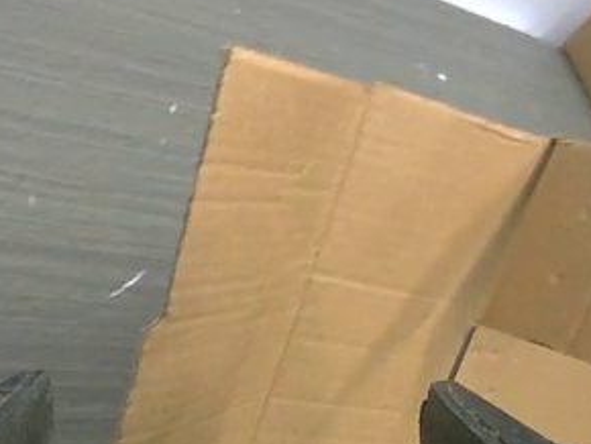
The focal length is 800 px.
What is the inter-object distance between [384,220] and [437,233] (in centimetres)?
2.0

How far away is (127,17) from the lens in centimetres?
46.0

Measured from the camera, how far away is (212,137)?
0.16 m

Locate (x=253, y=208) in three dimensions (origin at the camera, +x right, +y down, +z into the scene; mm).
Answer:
(-9, -3, 179)

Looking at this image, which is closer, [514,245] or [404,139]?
[404,139]

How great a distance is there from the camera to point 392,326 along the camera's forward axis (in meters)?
0.23

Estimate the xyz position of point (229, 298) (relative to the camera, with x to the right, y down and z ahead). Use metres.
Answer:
(-0.015, 0.018, 0.184)

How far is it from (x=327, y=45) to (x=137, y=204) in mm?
234

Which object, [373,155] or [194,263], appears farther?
[373,155]

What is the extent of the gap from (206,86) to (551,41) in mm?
444

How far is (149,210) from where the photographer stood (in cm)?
38.0

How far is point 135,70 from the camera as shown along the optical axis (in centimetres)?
43.6

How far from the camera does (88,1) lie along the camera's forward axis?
44.9 cm

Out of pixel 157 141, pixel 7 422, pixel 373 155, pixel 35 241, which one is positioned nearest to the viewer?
pixel 7 422

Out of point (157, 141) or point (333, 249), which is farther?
point (157, 141)

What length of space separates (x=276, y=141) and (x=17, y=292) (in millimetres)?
180

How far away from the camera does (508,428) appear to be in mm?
116

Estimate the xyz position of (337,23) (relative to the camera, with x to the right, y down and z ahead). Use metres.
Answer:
(0.029, -0.140, 0.586)

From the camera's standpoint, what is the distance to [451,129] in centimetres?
21.6

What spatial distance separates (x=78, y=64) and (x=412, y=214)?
0.25m

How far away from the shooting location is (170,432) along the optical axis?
7.28 inches

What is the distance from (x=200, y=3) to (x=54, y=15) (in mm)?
109

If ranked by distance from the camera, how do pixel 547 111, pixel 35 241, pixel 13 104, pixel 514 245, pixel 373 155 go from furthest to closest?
pixel 547 111 > pixel 13 104 > pixel 35 241 > pixel 514 245 > pixel 373 155
